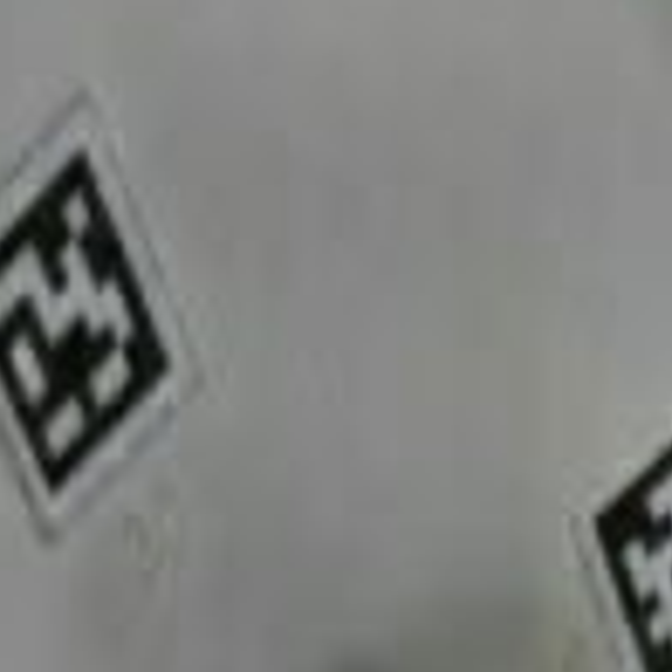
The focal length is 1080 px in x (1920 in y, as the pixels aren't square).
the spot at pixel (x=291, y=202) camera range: 136 millimetres.
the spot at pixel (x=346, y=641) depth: 148 millimetres.
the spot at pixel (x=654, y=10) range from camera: 129 millimetres.
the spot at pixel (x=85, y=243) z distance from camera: 138 millimetres.
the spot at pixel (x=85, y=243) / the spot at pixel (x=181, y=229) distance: 12 millimetres.
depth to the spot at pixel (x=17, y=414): 142 millimetres.
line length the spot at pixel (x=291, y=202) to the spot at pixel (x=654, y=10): 47 millimetres.
